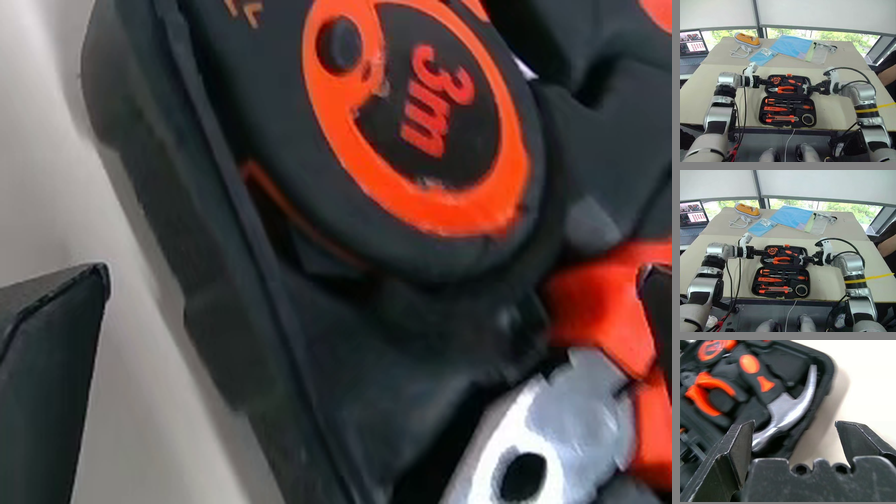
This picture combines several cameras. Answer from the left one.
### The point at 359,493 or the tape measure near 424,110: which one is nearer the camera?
point at 359,493

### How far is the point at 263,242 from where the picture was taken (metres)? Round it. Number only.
0.11

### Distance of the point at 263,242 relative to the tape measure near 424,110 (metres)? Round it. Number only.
0.04

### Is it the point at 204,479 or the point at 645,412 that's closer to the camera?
point at 204,479

